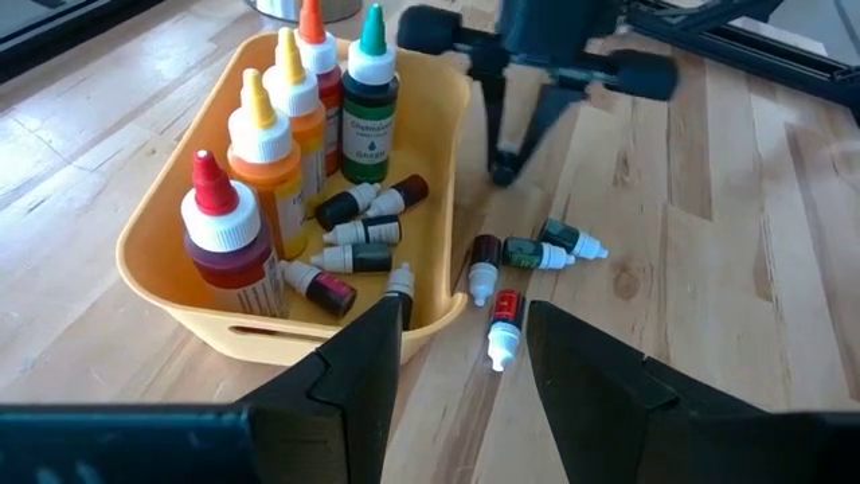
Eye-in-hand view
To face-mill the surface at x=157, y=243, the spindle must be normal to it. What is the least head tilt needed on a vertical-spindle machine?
66 deg
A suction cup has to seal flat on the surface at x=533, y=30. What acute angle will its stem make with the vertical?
80 deg
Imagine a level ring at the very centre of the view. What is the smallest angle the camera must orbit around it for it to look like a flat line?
52 deg
